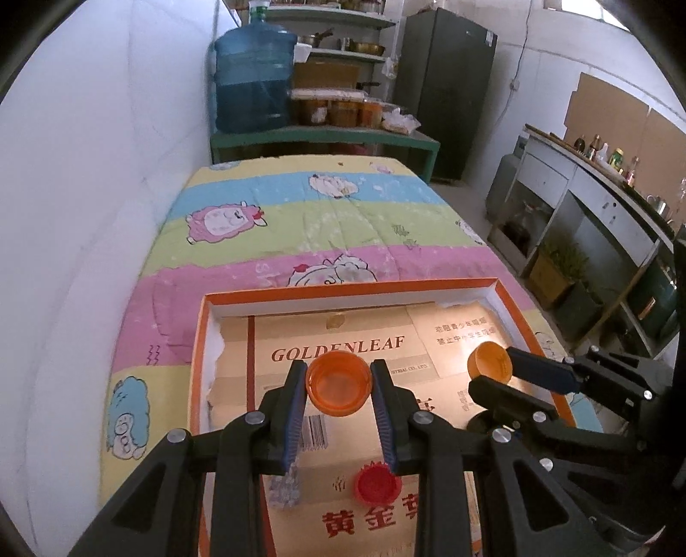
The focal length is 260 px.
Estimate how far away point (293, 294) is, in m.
0.221
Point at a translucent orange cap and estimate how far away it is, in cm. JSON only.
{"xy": [339, 384], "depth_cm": 12.0}
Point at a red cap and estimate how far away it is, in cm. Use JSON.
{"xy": [377, 484], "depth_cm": 13.8}
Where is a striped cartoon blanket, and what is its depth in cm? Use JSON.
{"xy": [326, 223], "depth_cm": 34.6}
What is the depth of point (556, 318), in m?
0.978
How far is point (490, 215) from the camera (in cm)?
153.3
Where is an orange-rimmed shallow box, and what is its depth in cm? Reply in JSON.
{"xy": [352, 288], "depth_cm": 23.0}
